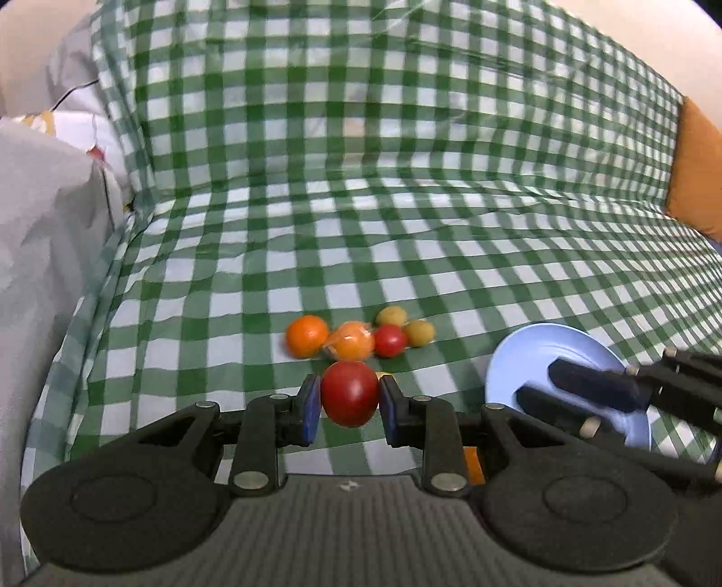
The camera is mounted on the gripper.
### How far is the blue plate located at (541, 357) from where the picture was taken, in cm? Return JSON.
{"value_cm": 30.4}

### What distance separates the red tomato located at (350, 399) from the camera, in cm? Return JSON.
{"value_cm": 14.0}

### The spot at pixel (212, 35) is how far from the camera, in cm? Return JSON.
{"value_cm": 34.2}

